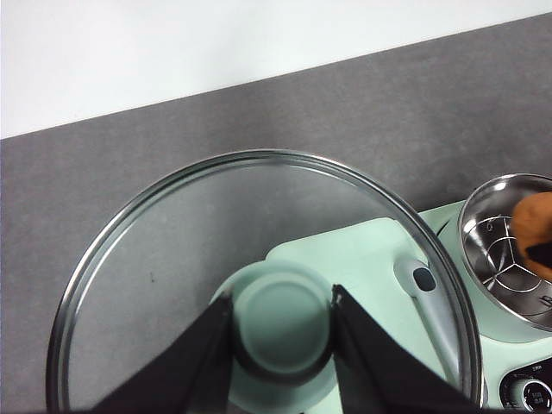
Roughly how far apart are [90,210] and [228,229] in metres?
0.202

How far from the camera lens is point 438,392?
0.229 feet

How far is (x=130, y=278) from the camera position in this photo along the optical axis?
0.458 meters

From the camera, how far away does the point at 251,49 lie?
591 mm

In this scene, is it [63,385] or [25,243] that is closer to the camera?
[63,385]

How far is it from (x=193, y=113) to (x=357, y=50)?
29.3cm

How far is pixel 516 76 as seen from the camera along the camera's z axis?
64.6 cm

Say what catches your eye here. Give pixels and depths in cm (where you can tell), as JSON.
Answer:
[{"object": "steamer", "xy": [496, 250], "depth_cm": 43.6}, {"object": "glass lid", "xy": [165, 260]}]

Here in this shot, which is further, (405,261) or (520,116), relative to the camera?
(520,116)

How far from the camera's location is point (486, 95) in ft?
2.065

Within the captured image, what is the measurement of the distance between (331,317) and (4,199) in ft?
1.973

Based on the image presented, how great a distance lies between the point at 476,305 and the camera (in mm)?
375

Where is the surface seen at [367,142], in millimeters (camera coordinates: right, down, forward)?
(129, -98, 592)

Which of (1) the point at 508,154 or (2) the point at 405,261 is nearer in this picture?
(2) the point at 405,261

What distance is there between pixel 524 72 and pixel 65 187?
0.739 meters

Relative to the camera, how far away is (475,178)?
1.850 ft

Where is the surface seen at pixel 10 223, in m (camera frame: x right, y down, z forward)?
(-0.371, 0.023, 0.537)

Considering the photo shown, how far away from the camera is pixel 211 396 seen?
0.094 metres
